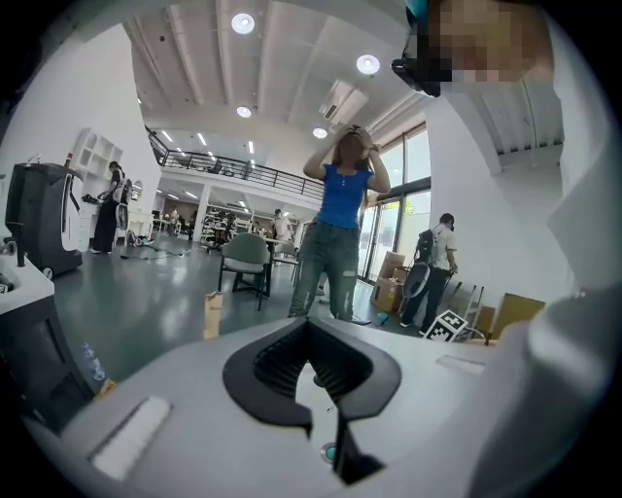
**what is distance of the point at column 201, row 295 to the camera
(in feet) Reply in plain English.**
The distance between the lens and the point at column 201, row 295 is 4.7 feet.

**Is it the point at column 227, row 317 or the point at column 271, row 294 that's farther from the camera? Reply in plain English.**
When the point at column 227, row 317 and the point at column 271, row 294 are compared by camera distance, the farther is the point at column 271, row 294.

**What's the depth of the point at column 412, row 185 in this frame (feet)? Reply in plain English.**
Relative to the camera, the point at column 412, row 185 sits at a depth of 9.8 feet.

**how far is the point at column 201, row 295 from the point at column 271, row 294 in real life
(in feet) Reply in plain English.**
The actual distance between the point at column 271, row 294 and the point at column 201, row 295 is close to 3.0 feet.

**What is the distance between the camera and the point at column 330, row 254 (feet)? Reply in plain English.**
In camera coordinates, the point at column 330, row 254 has a depth of 2.7 feet.

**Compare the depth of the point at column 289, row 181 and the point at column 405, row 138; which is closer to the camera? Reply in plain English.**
The point at column 289, row 181 and the point at column 405, row 138 differ in depth, and the closer of them is the point at column 405, row 138.

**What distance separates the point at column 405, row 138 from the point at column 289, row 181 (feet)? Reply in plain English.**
Measured point to point, the point at column 405, row 138 and the point at column 289, row 181 are 15.5 feet apart.

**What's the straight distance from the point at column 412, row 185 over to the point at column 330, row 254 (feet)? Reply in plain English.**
The point at column 412, row 185 and the point at column 330, row 254 are 11.9 feet apart.

